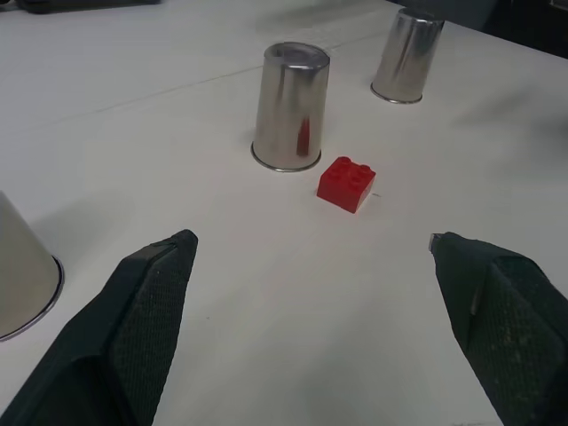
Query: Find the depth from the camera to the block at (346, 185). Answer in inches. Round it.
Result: 10
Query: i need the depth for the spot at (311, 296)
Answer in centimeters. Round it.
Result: 19
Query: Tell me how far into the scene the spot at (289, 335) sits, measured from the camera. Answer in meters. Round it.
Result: 0.17
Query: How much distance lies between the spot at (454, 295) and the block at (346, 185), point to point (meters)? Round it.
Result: 0.16
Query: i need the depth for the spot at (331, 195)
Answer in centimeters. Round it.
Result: 25
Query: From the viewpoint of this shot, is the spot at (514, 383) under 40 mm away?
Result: no
